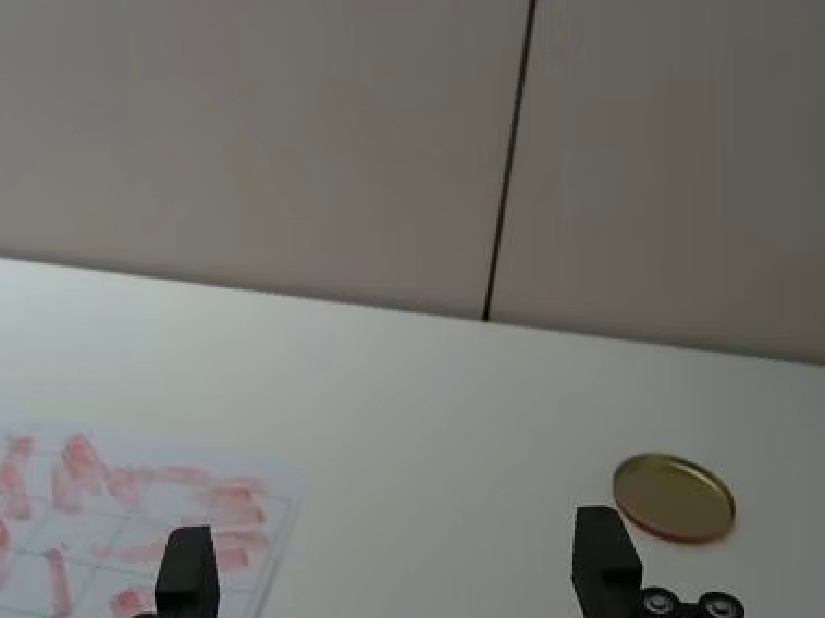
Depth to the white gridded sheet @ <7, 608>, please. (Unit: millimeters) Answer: 385 mm
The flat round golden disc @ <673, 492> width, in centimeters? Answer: 6.5 cm
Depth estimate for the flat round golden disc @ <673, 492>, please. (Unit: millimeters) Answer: 459 mm
